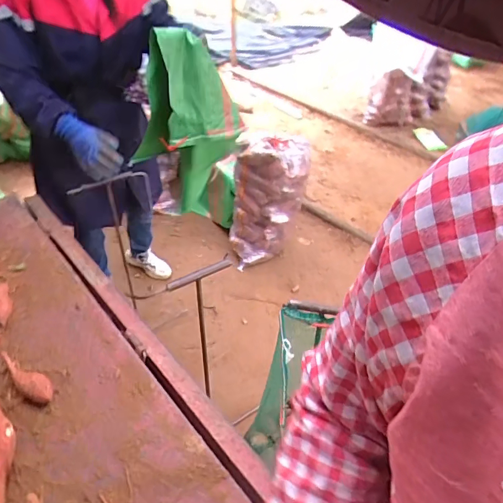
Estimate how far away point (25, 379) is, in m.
0.706
